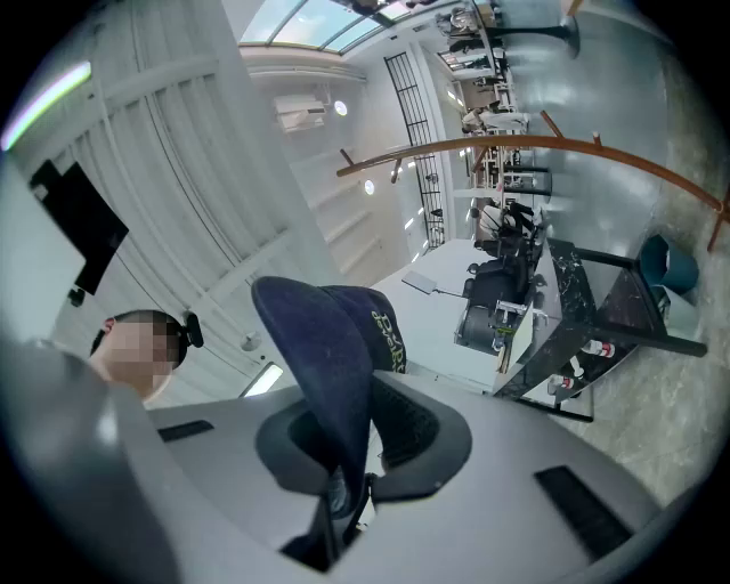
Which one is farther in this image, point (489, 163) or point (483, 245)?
point (489, 163)

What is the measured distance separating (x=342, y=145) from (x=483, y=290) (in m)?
6.46

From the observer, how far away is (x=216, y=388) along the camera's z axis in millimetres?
1384

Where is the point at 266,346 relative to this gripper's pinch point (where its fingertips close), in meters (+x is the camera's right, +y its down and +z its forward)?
(-1.162, 0.635, 1.722)

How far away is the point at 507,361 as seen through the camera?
995mm

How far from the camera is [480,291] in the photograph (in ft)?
7.49

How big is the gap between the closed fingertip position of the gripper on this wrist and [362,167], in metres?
0.78

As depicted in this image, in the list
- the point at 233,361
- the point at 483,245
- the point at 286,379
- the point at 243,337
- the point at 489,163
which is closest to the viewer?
the point at 243,337

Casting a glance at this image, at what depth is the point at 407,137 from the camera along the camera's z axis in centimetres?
496.1

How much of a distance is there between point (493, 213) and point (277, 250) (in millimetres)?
3358

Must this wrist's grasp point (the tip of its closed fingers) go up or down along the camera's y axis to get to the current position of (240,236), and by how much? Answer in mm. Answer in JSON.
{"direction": "up", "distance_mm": 550}

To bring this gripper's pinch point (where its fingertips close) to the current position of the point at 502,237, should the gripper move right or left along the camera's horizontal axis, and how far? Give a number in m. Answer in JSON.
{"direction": "right", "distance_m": 2.333}

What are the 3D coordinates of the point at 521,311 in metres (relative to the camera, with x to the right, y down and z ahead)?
(1.065, 0.163, 0.936)

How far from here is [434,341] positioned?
7.149 feet

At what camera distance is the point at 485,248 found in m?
2.81

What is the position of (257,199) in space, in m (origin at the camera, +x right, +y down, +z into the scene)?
(-1.082, -0.893, 1.458)

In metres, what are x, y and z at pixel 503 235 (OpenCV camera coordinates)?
(2.448, -0.931, 2.519)

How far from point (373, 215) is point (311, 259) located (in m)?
6.26

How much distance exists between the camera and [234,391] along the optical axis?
1.56m

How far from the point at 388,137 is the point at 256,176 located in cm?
614.3

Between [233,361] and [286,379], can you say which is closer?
[233,361]

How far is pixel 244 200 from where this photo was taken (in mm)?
1370

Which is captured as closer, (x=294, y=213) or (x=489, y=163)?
(x=294, y=213)

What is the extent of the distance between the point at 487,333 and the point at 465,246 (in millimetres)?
3395

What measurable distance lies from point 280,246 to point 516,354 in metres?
2.10

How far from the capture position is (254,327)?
1693 millimetres

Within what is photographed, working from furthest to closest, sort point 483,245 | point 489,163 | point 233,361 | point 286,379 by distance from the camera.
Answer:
point 489,163
point 483,245
point 286,379
point 233,361
